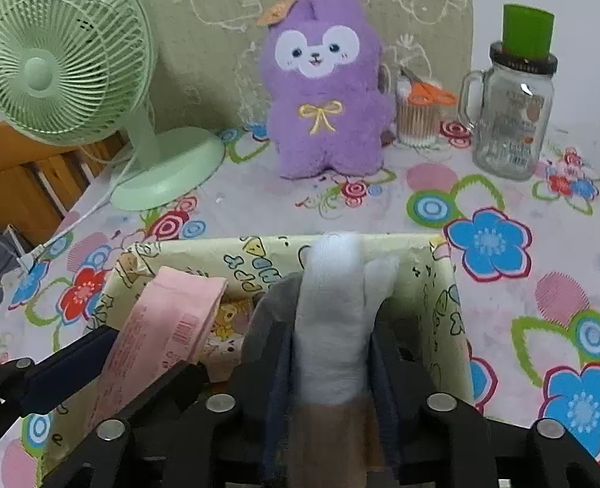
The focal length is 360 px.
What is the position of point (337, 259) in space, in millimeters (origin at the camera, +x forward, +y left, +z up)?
(121, -12, -5)

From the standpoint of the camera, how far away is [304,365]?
0.108 m

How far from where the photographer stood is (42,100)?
264 millimetres

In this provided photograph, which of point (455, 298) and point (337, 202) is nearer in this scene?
point (455, 298)

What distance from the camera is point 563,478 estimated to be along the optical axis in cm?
4.4

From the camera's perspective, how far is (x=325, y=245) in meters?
0.126

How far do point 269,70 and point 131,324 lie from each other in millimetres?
321

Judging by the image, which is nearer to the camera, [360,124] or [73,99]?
[73,99]

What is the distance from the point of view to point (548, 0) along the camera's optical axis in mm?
295

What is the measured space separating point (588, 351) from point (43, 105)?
1.718 feet

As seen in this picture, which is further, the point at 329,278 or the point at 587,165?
the point at 587,165

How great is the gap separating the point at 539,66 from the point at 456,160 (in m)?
0.154

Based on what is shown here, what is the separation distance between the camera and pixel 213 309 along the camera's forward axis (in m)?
0.148

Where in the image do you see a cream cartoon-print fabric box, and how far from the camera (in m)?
(214, 252), 0.206 m

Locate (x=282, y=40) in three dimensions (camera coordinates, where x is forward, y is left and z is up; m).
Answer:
(0.353, 0.023, 0.222)

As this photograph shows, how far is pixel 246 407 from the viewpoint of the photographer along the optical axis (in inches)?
3.09

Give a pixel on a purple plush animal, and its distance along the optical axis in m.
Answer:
(326, 87), 0.344 m

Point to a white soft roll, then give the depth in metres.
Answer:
(332, 311), 0.113 metres

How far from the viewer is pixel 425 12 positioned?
35.8 cm

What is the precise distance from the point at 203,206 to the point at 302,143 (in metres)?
0.132
